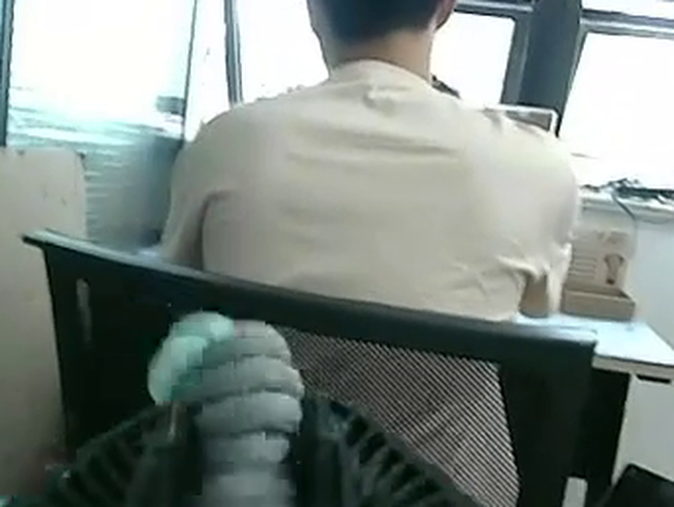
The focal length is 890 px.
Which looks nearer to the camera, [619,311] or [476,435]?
[476,435]

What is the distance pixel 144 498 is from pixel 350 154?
2.594 feet

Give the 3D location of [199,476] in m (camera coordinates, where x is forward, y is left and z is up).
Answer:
(0.127, 0.020, -0.032)

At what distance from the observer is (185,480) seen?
0.404 ft

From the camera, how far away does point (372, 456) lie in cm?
11.7

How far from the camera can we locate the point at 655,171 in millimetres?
2350

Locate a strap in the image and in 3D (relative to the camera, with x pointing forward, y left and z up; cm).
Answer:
(236,395), at (13.3, 1.5, -2.2)

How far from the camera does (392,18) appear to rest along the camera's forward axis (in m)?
0.931

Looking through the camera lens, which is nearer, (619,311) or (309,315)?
(309,315)

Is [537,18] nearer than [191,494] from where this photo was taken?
No

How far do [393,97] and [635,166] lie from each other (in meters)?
1.622

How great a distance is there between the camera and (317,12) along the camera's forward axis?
3.123 feet

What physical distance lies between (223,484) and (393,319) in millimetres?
580

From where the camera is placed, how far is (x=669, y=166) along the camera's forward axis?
2.345 m

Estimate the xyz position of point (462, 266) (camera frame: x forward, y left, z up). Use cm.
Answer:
(89.4, -12.3, -1.3)

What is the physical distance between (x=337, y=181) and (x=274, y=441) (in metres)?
0.750

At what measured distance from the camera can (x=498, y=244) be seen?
0.904 metres

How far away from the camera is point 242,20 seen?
7.733ft
